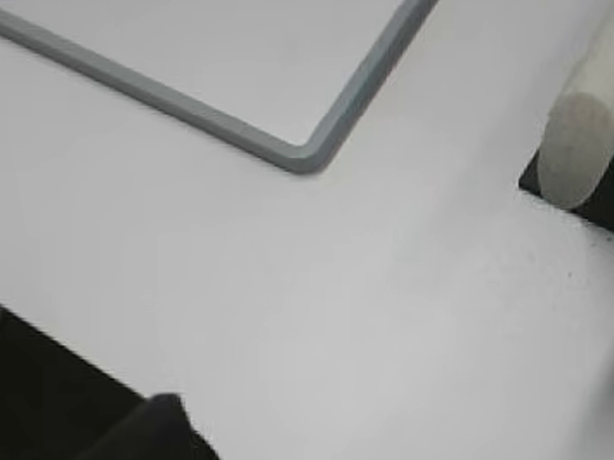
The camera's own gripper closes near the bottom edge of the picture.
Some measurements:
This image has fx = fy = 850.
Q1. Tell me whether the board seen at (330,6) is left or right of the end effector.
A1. left

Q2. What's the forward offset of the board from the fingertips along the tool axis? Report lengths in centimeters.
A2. roughly 44.4 cm

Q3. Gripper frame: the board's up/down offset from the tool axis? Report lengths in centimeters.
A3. up: 0.9 cm

